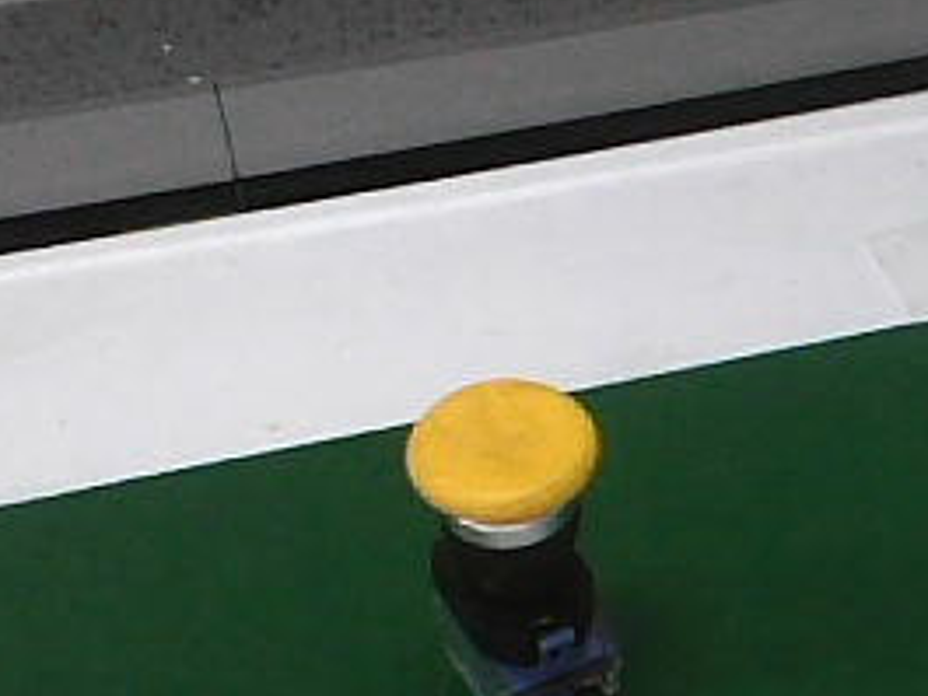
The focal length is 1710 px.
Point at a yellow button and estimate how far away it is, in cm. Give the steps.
Pixel: (506, 452)
Edge pixels: (407, 451), (600, 451)
Apparent span = 600 - 407 = 193 px
Actual span: about 3.7 cm
Depth = focal length * actual span / apparent span = 1710 * 3.7 / 193 = 32.8 cm
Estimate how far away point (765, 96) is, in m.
0.64
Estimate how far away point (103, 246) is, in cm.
61.8
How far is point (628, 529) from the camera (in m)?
0.42
